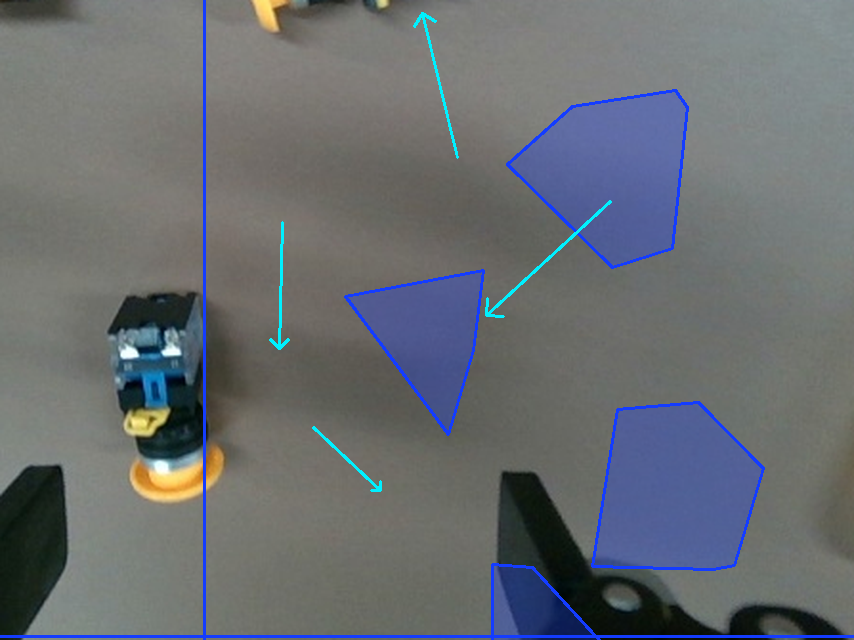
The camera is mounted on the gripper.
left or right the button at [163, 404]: left
